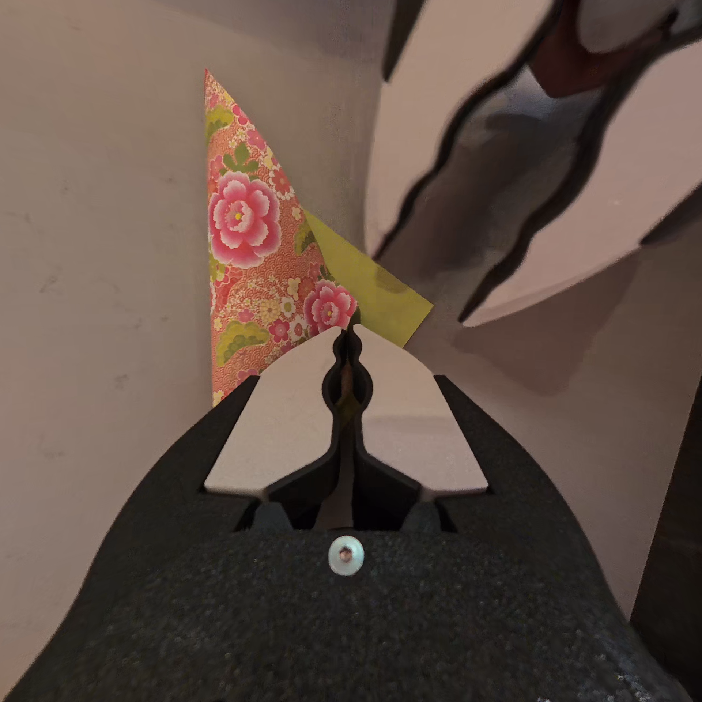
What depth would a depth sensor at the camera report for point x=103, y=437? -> I'd estimate 6 inches.
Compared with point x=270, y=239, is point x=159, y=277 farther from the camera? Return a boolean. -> true
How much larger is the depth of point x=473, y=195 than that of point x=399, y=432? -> Around 3 inches deeper.
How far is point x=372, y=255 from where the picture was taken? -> 5 inches or so.
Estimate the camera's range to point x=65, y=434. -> It's roughly 5 inches from the lens.
